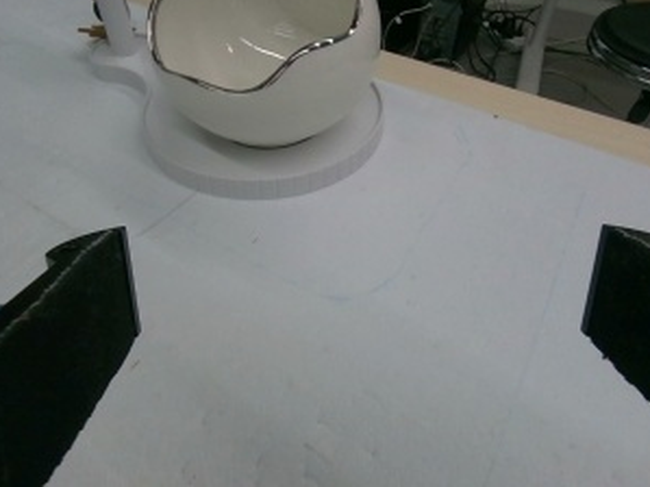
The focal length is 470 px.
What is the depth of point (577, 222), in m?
0.268
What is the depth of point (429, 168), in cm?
30.1
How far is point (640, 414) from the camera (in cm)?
19.4
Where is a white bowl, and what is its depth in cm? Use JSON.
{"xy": [266, 29], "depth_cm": 31.7}
